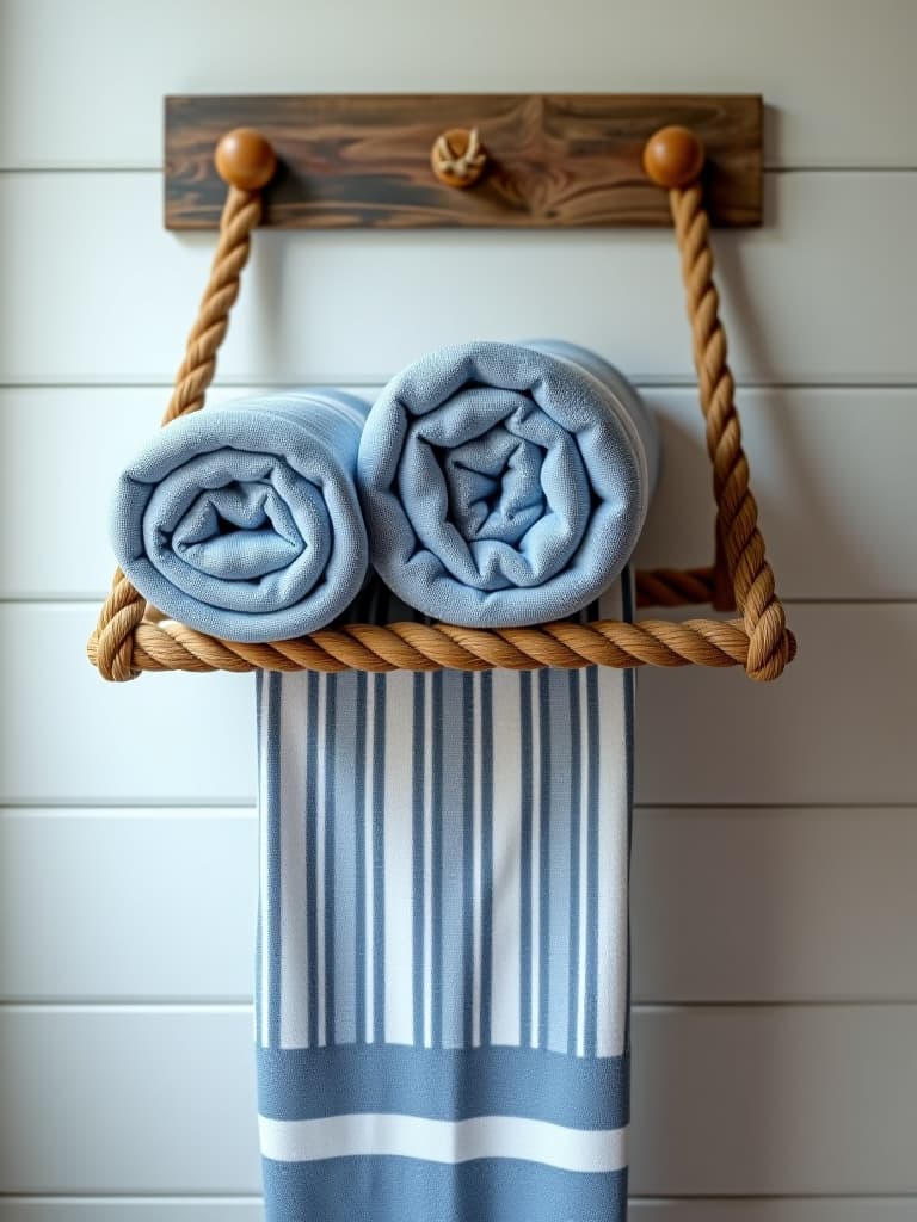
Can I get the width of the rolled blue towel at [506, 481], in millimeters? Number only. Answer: 190
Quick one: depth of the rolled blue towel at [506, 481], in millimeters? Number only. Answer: 1021
